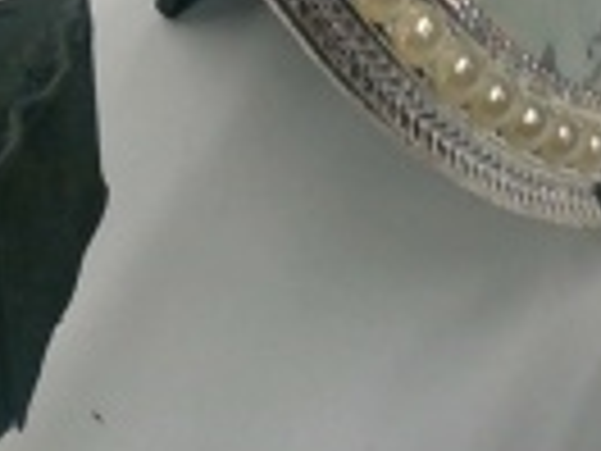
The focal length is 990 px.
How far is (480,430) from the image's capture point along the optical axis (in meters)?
0.160

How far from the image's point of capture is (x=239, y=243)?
0.611 feet

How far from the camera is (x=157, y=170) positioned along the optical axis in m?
0.199

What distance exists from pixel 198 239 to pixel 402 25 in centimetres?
8.5

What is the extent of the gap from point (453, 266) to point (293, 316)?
0.029 metres

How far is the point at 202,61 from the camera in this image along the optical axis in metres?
0.211

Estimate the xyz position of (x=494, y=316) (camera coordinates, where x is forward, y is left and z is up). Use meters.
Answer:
(0.169, -0.032, -0.015)

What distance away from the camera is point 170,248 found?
189 millimetres

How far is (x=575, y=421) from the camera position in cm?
15.8

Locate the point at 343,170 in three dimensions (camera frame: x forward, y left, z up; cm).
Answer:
(18.9, -0.8, 1.1)

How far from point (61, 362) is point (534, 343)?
0.272 feet

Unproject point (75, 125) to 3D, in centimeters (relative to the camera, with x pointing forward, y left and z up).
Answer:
(9.9, 2.3, 1.0)

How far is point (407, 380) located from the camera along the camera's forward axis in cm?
16.6

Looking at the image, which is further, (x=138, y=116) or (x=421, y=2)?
(x=138, y=116)

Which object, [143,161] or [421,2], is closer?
[421,2]

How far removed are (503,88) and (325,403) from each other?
6.6 cm

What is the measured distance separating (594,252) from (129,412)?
0.275 ft

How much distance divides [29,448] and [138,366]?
2.3cm

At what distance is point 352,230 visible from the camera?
0.598 ft

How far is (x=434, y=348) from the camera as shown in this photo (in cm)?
16.8
